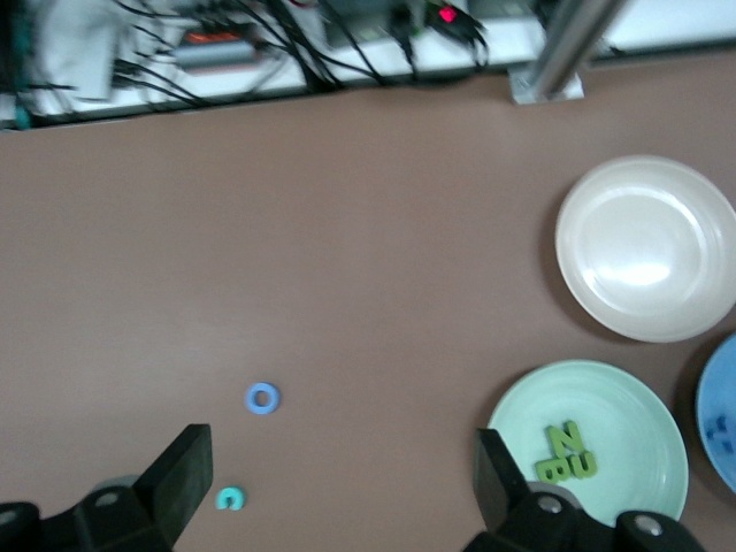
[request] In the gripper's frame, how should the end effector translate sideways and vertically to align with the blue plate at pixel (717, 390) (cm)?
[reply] right by 35.1, down by 7.0
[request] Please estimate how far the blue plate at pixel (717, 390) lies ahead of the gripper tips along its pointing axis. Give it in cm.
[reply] 26.8
